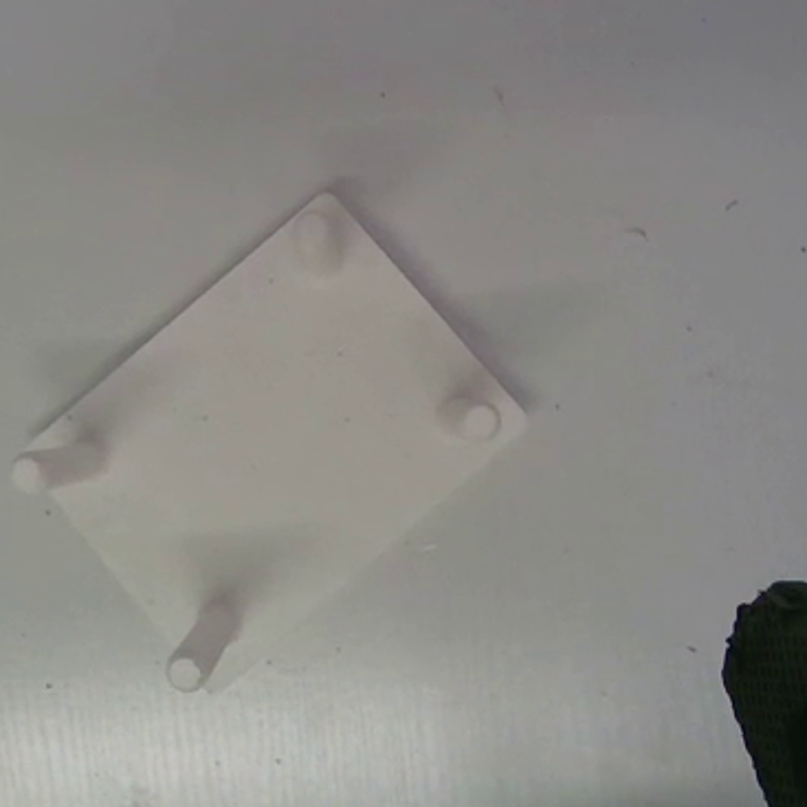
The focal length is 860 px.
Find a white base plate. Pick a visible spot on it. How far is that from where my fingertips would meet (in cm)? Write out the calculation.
Where the fingertips would meet: pixel (320, 624), depth: about 9.6 cm
White base plate: pixel (280, 436), depth: about 32.9 cm
Ahead = object depth - fingertip depth = 32.9 - 9.6 = 23.3 cm
Right of the fingertips: about -1.4 cm
Down from the fingertips: about 0.8 cm
Distance = sqrt(ahead^2 + right^2 + down^2) = sqrt(23.3^2 + (-1.4)^2 + 0.8^2) = 23.4 cm
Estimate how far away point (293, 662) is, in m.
0.330
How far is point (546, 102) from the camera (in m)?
0.344
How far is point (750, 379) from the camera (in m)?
0.330
